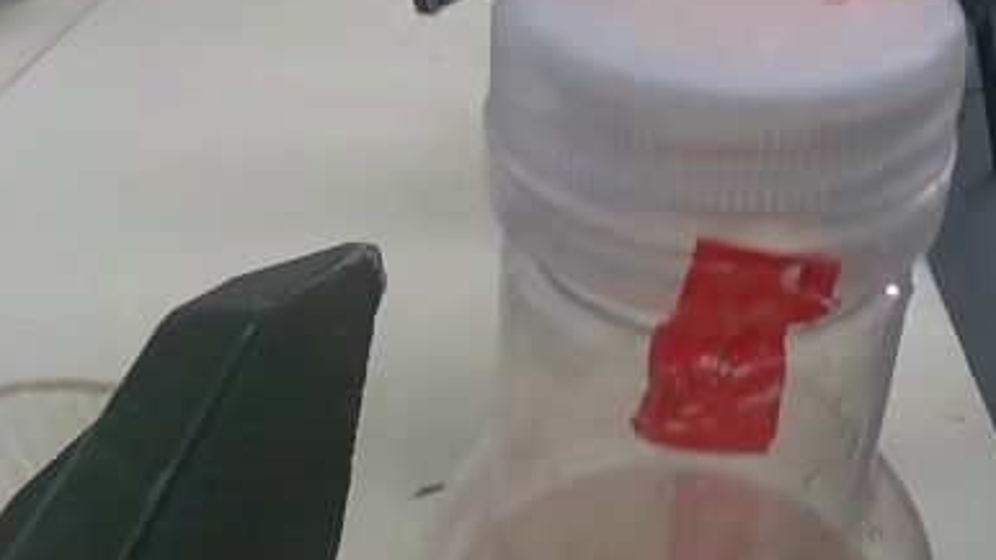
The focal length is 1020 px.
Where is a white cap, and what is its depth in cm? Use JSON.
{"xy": [690, 94], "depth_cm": 6.8}
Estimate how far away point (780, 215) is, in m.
0.073
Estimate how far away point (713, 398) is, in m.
0.086
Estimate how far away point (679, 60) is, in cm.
6.9
